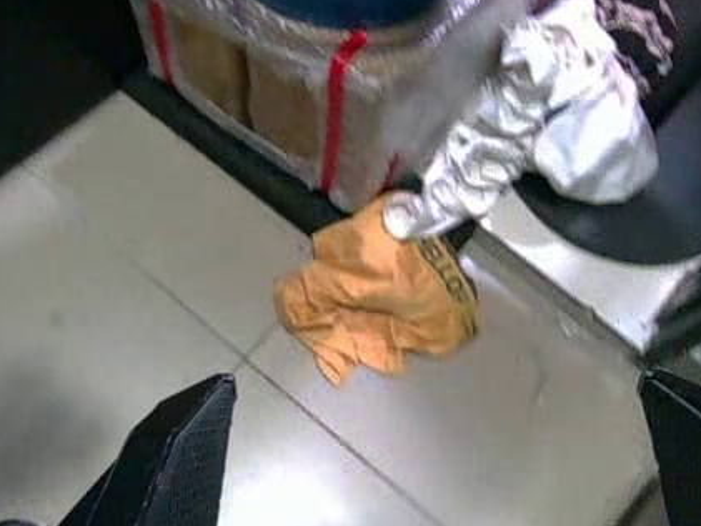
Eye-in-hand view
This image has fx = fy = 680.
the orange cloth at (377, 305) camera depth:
73.2cm.
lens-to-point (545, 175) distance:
74.4cm.
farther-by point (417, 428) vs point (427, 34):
12.4cm.
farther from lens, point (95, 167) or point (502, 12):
Point (95, 167).
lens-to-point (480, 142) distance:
76.2cm.
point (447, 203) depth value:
75.8cm.
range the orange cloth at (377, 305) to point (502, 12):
32.8cm.
